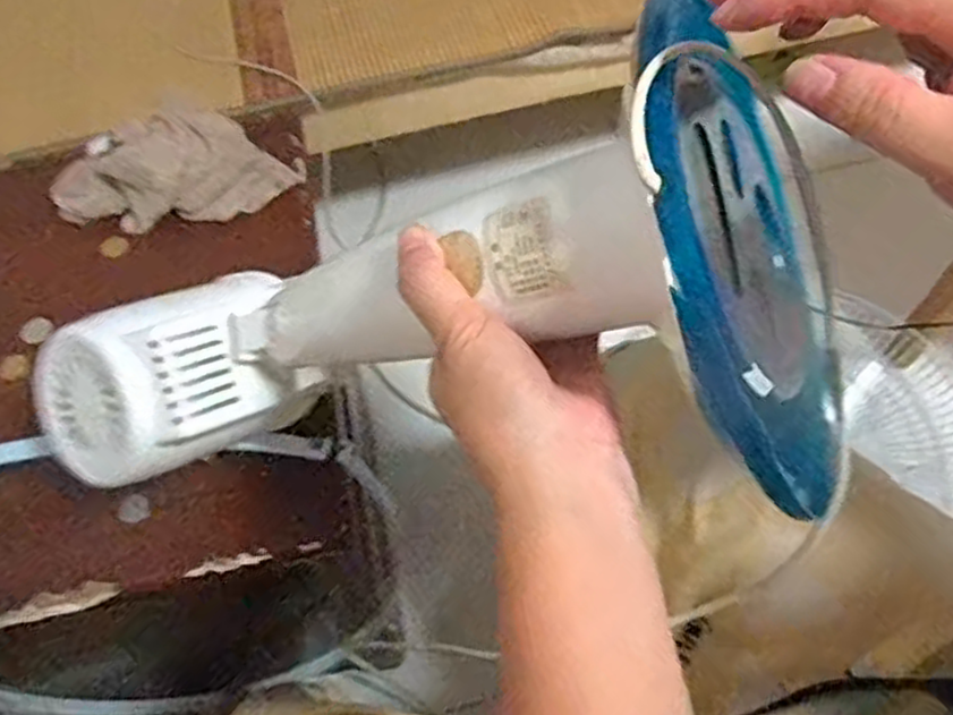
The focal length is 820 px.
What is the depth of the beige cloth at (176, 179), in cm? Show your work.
Endpoints: (56, 209), (304, 173)
True size ≈ 20.7 cm
Apparent size = sqrt((304 - 56)^2 + (209 - 173)^2) = 251 px
Distance = focal length * true size / apparent size = 820 * 20.7 / 251 = 67.6 cm
